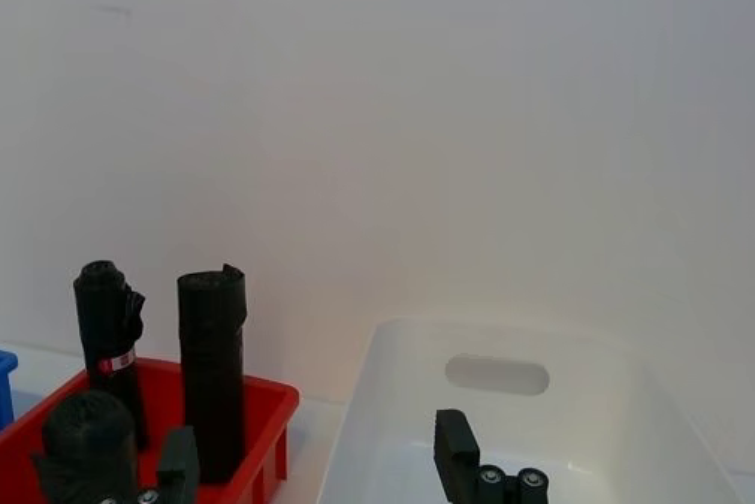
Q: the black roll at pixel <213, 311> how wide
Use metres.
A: 0.042 metres
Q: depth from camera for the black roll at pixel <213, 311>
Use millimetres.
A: 407 millimetres
